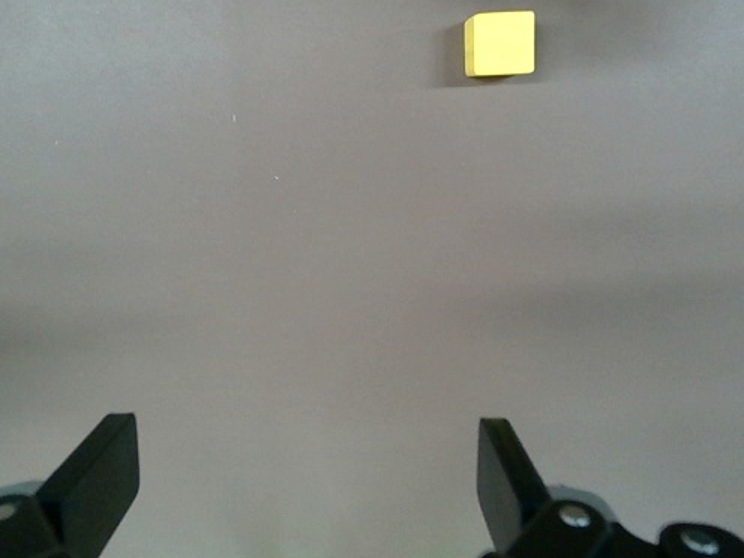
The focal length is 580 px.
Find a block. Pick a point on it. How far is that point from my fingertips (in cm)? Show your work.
Where the fingertips would meet: at (313, 432), depth ≈ 16.4 cm
Block: at (498, 42), depth ≈ 47.3 cm
Forward = object depth - fingertip depth = 47.3 - 16.4 = 30.9 cm
Right of the fingertips ≈ 13.1 cm
Down from the fingertips ≈ -20.6 cm
Total distance = sqrt(forward^2 + right^2 + down^2) = sqrt(30.9^2 + 13.1^2 + (-20.6)^2) = 39.4 cm
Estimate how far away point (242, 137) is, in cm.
54.3
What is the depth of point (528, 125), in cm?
53.3
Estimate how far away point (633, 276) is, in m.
0.559
